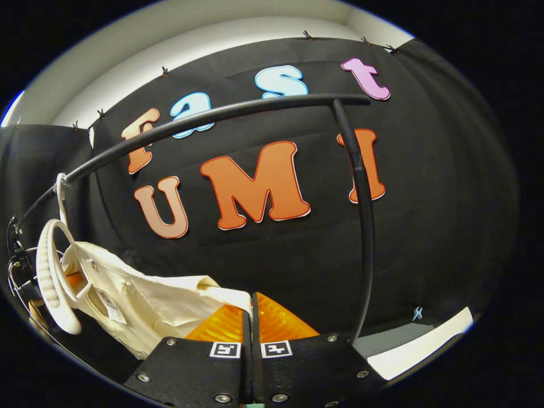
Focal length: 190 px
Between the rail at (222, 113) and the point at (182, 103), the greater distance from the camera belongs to the point at (182, 103).
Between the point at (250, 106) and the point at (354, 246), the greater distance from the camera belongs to the point at (354, 246).
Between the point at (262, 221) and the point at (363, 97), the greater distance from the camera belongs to the point at (262, 221).
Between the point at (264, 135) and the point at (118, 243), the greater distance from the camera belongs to the point at (118, 243).
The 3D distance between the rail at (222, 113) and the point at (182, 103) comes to 73cm.
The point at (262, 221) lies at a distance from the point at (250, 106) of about 58cm.
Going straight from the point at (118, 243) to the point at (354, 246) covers 126cm.
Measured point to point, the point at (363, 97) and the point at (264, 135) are 49cm apart.
